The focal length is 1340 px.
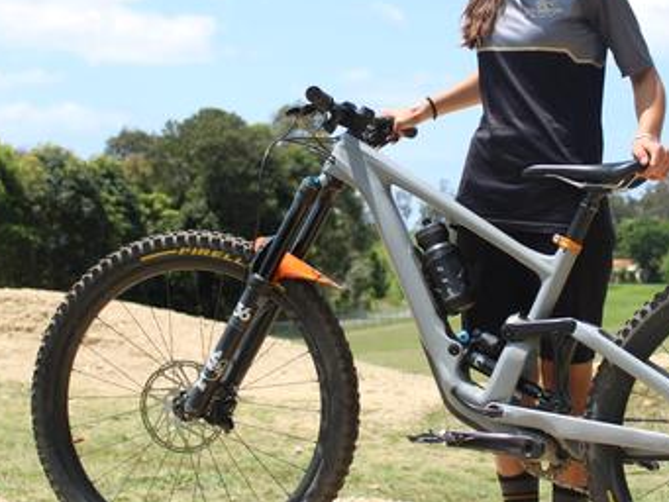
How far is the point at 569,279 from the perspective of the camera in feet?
15.4

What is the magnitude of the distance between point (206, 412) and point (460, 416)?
97cm

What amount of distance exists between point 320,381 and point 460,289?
2.08 ft

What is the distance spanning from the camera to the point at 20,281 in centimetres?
5400

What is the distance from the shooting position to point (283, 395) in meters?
17.8

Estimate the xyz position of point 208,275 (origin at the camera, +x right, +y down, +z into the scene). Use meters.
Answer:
(-0.50, 0.10, 5.37)

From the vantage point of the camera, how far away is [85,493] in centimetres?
525

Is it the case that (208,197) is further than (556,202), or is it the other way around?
(208,197)

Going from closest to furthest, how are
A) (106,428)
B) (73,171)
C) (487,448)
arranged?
1. (487,448)
2. (106,428)
3. (73,171)

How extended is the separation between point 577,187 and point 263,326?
4.20 ft

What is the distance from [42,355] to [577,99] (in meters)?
2.23

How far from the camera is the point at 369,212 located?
16.0 feet

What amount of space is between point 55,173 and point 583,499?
54379 millimetres

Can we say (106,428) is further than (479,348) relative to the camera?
Yes

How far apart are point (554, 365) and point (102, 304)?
1722 mm

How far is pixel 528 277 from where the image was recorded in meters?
4.76

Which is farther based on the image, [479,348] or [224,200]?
[224,200]

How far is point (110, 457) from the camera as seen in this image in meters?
10.2

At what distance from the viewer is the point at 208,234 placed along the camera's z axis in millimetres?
5063

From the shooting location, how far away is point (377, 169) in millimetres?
4797

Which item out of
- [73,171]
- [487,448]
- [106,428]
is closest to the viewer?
[487,448]

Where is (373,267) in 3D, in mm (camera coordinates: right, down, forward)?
(1413, 596, 48102)

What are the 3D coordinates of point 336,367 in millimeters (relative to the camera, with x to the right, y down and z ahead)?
(8, 419, 4842)
